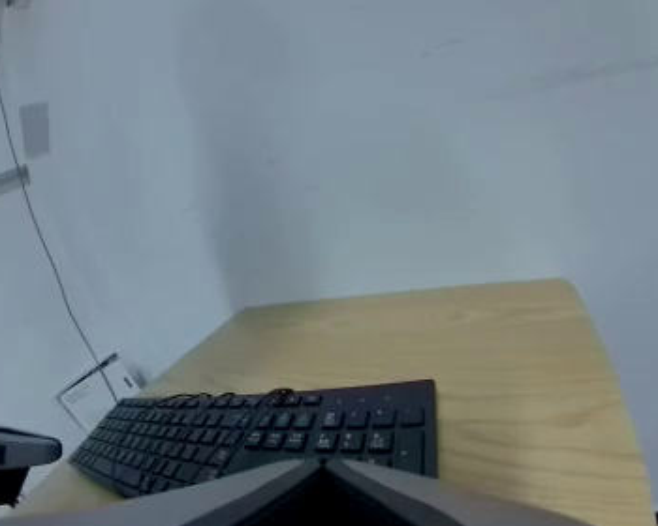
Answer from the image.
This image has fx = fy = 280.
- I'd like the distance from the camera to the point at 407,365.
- 24 cm.
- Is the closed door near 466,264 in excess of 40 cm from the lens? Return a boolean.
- I don't see the closed door anywhere in the frame.
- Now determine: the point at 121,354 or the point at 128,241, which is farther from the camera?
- The point at 121,354.
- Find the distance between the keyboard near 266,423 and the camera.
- 18 cm.
